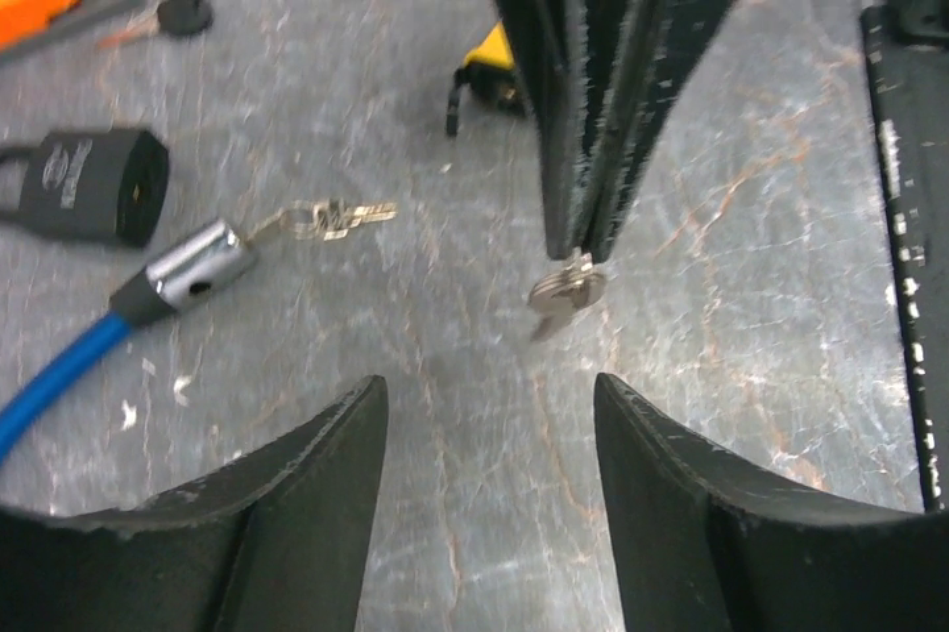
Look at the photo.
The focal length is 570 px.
Should someone who says the black padlock appears right of the gripper in the wrist camera view be corrected?
A. yes
B. no
=> A.
Does moving the black padlock to the image centre require increasing its x-coordinate?
A. yes
B. no
=> A.
